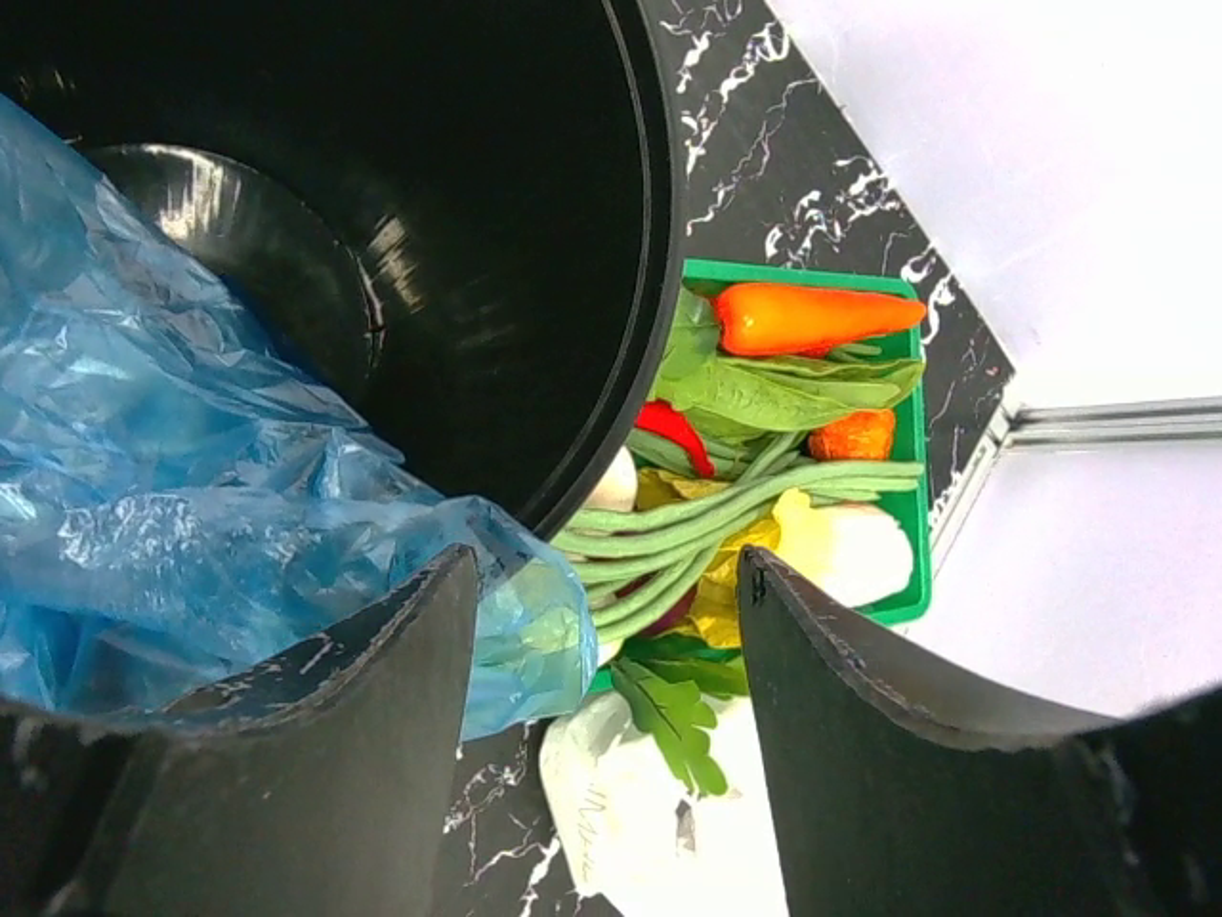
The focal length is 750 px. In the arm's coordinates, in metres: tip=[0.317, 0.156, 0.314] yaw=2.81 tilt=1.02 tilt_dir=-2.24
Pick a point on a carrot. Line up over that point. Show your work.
Carrot: at (770, 319)
Where the gripper would land: (357, 534)
Gap right in the picture ~ 0.226 m
Gap up in the picture ~ 0.130 m
Picture right, in the arm's axes = (cos(yaw), sin(yaw)) = (cos(2.81), sin(2.81)) = (-0.946, 0.326)
Picture up, in the arm's axes = (-sin(yaw), cos(yaw)) = (-0.326, -0.946)
Move = gap right * picture right + gap up * picture up = 0.226 * (-0.946, 0.326) + 0.130 * (-0.326, -0.946) = (-0.256, -0.049) m
Goal = tip + move = (0.317, 0.156) + (-0.256, -0.049) = (0.061, 0.107) m
Length of the move = sqrt((-0.256)**2 + (-0.049)**2) = 0.261 m
Lined up already (within 0.02 m)? 0.261 >= 0.02, so no
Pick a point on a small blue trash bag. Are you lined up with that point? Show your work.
Small blue trash bag: at (205, 511)
Where the gripper would land: (357, 534)
Gap right in the picture ~ -0.072 m
Gap up in the picture ~ 0.011 m
Picture right, in the arm's axes = (cos(yaw), sin(yaw)) = (cos(2.81), sin(2.81)) = (-0.946, 0.326)
Picture up, in the arm's axes = (-sin(yaw), cos(yaw)) = (-0.326, -0.946)
Move = gap right * picture right + gap up * picture up = -0.072 * (-0.946, 0.326) + 0.011 * (-0.326, -0.946) = (0.065, -0.034) m
Goal = tip + move = (0.317, 0.156) + (0.065, -0.034) = (0.382, 0.122) m
Length of the move = sqrt(0.065**2 + (-0.034)**2) = 0.073 m
Lined up (within 0.02 m)? 0.073 >= 0.02, so no
